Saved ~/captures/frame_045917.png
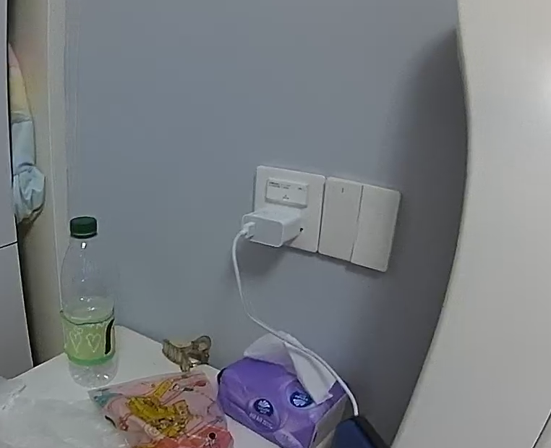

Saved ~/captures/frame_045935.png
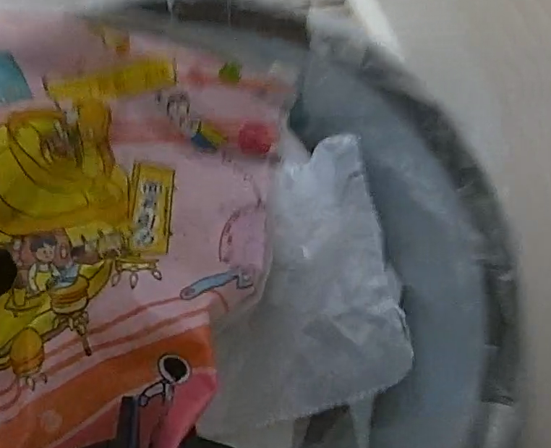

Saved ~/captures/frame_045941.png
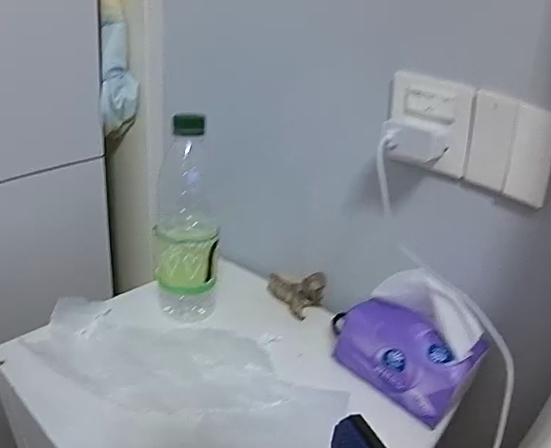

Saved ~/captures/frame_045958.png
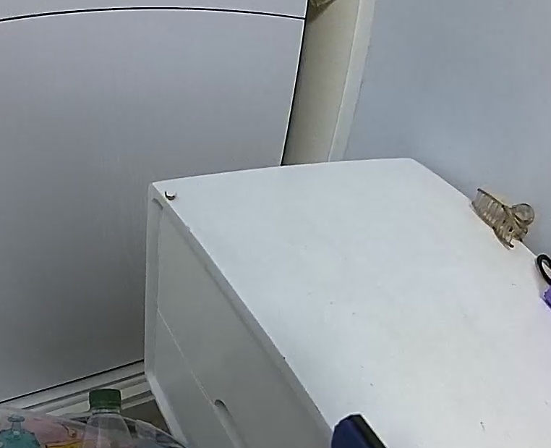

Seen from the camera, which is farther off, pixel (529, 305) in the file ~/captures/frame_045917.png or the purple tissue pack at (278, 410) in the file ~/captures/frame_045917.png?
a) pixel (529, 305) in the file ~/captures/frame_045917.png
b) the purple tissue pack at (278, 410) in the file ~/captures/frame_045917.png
b
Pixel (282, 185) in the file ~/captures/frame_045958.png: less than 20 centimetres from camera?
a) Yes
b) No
b
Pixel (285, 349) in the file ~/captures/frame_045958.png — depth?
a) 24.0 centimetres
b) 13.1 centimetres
a
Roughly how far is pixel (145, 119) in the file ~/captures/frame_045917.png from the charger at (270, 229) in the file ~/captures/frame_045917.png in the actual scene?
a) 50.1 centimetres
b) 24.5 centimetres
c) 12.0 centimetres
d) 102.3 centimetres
b
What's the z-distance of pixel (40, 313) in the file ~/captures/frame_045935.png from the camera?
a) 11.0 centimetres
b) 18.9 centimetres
a
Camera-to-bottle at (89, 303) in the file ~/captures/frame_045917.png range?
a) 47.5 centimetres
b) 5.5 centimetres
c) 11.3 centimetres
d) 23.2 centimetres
a
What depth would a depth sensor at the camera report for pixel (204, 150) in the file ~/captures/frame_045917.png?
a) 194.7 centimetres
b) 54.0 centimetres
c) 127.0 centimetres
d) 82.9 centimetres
b
